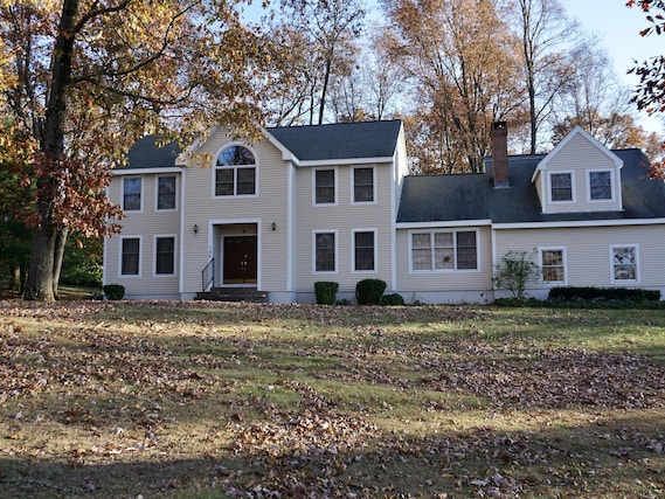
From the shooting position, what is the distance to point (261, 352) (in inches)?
380

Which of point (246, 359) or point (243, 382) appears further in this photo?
point (246, 359)

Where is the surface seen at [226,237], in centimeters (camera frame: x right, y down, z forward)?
(-411, -45, 2217)

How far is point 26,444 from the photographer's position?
5.03m

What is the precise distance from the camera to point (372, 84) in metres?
34.9

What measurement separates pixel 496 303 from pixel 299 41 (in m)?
17.2

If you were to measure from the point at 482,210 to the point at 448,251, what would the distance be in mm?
2053

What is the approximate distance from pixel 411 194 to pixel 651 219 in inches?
345

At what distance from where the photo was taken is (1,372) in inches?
276

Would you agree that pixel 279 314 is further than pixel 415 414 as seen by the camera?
Yes

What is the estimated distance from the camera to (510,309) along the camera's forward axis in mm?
17468

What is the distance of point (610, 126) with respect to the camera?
3392 centimetres

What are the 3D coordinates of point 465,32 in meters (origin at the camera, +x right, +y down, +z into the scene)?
(7.30, -11.89, 31.02)

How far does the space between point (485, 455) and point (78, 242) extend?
10.9 meters

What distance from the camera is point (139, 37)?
14.1 m

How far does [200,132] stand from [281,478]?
42.2 ft

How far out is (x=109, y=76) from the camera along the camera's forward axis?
14206 millimetres

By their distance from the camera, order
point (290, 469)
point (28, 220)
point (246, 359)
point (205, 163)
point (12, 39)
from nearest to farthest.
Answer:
point (290, 469) → point (246, 359) → point (28, 220) → point (205, 163) → point (12, 39)

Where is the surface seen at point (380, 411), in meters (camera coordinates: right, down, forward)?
(0.59, 1.99, 6.97)

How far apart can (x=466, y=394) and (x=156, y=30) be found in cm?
1388

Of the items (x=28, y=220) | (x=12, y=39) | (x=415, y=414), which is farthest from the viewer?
(x=12, y=39)

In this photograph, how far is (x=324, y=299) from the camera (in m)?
20.2

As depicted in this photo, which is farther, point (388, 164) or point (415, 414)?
point (388, 164)
